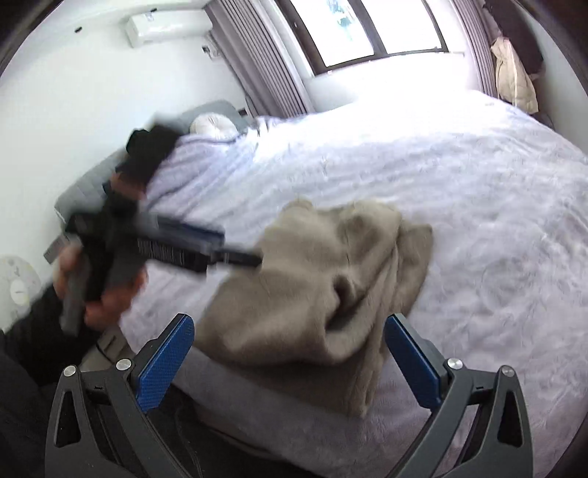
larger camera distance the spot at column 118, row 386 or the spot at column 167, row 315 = The spot at column 167, row 315.
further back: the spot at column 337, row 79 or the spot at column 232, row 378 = The spot at column 337, row 79.
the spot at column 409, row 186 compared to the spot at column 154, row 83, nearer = The spot at column 409, row 186.
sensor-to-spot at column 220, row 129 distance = 139.9 cm.
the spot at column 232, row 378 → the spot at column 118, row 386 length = 19.9 cm.
